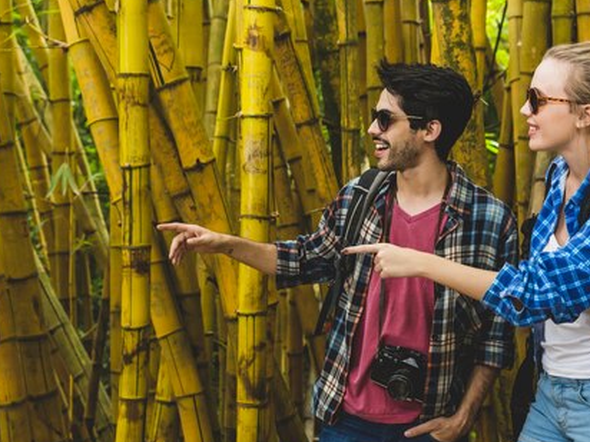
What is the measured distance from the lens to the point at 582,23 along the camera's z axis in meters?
2.77

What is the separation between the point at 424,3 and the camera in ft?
10.7

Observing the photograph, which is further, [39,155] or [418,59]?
[39,155]

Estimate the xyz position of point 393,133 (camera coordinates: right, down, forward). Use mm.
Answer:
(192, -171, 2134)

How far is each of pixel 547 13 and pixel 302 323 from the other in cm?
103

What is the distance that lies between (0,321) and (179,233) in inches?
38.1

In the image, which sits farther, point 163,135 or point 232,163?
point 232,163

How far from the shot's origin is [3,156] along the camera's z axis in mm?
2846

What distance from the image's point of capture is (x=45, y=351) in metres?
3.04

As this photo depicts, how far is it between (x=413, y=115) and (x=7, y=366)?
1426 mm

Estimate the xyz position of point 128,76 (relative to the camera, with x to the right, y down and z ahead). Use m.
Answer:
(-0.33, -0.29, 2.16)

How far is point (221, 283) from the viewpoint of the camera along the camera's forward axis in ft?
8.26

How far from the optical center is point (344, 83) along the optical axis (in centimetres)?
277

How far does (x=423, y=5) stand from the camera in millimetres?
3244

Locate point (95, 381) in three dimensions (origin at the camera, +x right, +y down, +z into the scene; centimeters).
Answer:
(-62, 50, 339)

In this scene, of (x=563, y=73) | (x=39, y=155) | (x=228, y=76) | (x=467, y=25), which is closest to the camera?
(x=563, y=73)

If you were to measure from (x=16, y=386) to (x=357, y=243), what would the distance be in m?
1.24

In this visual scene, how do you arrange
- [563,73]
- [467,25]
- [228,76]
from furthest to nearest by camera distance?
[228,76] > [467,25] > [563,73]

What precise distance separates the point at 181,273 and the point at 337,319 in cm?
56

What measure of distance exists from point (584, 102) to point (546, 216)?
235mm

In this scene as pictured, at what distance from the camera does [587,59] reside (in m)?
1.90

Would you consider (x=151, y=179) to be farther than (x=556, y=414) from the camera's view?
Yes

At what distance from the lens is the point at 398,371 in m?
2.08
